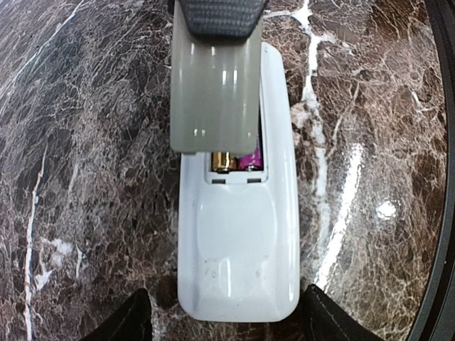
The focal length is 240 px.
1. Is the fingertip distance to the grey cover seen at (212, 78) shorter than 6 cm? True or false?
False
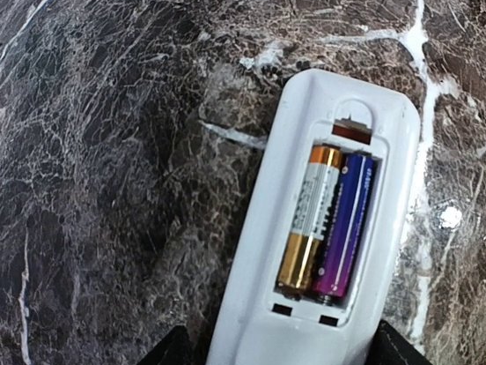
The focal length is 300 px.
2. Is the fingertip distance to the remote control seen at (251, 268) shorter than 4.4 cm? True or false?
True
